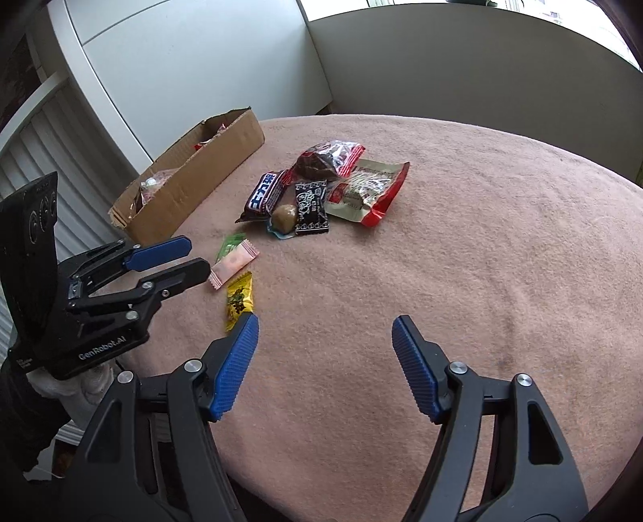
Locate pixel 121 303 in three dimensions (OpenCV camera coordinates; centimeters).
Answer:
(-11.0, 2.7, 10.0)

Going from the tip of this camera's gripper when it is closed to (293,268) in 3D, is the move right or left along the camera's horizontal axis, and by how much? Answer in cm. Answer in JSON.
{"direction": "left", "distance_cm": 2.3}

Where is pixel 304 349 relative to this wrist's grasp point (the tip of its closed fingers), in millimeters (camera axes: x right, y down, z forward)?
(-13, 23, 16)

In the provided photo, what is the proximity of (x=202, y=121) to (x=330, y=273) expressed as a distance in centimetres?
42.4

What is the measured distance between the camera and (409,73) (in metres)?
0.54

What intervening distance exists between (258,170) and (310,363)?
0.25 meters

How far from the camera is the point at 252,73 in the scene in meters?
0.48

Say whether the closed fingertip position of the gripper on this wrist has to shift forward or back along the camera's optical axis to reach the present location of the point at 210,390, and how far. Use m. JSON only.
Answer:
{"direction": "back", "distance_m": 0.066}

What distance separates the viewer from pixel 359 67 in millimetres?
595

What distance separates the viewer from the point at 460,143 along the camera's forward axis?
222 millimetres

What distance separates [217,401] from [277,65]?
2.423 feet

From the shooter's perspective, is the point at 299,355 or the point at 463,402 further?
the point at 299,355

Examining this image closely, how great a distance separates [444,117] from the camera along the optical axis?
23.01 inches

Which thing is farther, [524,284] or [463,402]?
[524,284]

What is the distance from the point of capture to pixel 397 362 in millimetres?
124

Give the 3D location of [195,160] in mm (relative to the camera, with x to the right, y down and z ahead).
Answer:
(-161, -119, 267)

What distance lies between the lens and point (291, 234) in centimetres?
21.0

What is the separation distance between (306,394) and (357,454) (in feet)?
0.15

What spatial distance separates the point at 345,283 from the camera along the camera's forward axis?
0.542 feet

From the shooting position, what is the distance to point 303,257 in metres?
0.19

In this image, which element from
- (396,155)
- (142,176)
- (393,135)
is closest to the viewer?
(396,155)

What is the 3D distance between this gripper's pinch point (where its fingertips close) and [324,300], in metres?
0.03

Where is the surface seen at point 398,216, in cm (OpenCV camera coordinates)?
(6.0, -3.0, 18.9)

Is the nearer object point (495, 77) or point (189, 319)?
point (189, 319)

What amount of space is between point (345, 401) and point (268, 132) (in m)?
0.40

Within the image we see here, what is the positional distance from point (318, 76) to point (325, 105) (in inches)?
4.36

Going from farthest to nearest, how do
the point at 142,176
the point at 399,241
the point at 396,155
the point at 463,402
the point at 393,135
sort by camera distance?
the point at 142,176 → the point at 393,135 → the point at 396,155 → the point at 399,241 → the point at 463,402
